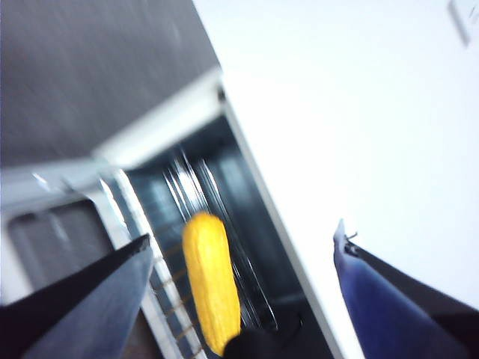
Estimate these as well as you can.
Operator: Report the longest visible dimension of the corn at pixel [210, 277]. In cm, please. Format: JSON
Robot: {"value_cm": 12.4}
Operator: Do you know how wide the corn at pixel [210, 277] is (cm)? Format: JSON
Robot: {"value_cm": 4.2}
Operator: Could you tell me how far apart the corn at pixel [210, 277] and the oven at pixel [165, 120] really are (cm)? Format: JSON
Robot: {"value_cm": 15.3}
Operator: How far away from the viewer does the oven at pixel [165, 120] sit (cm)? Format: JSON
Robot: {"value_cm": 31.6}
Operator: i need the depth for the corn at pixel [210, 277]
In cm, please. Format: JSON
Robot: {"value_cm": 31.3}
